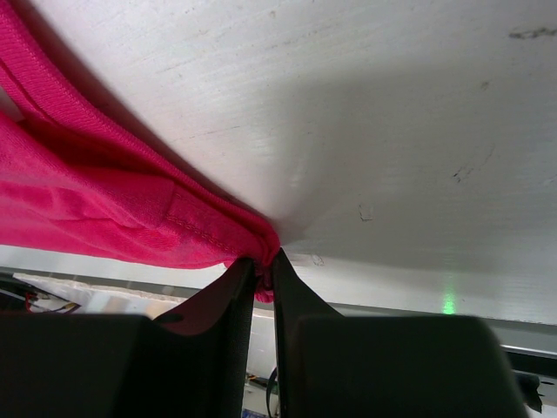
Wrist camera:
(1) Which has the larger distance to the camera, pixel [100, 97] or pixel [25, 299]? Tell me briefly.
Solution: Of the two, pixel [100, 97] and pixel [25, 299], the farther is pixel [25, 299].
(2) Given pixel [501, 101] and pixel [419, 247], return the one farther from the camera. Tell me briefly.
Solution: Of pixel [501, 101] and pixel [419, 247], the more distant from the viewpoint is pixel [419, 247].
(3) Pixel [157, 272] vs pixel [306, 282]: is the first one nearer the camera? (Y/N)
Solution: N
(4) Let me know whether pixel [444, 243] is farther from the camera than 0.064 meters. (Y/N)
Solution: Y
